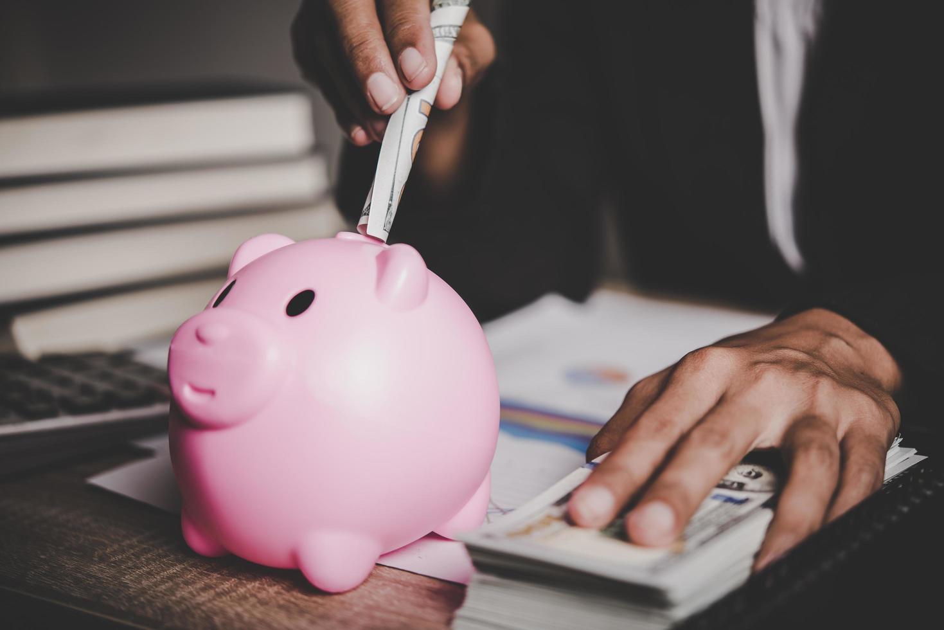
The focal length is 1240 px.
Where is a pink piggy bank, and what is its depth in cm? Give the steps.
Position in the image: (329, 408)
Edge pixels: (273, 564), (392, 247)
Size in pixels = √((392 - 273)² + (564 - 247)²) = 339 px
Real size ≈ 13.0 cm
Distance from the camera = focal length · real size / size in pixels = 1240 · 13.0 / 339 = 47.6 cm
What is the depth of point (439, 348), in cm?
48.7
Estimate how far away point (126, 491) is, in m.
0.609
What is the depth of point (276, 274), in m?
0.493
